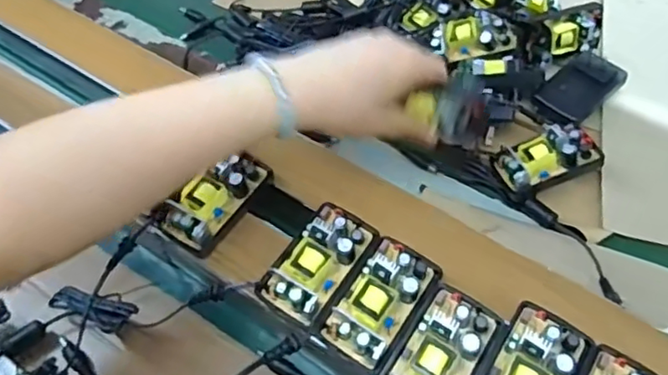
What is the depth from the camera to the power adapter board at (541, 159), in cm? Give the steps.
Edge pixels: (500, 176), (593, 138)
Physical size across the view ≈ 8.3 cm
Apparent size = √((593 − 500)² + (176 − 138)²) = 100 px
Focal length ≈ 580 px
Distance from the camera = focal length × physical size ÷ apparent size = 580 × 8.3 ÷ 100 = 48.1 cm
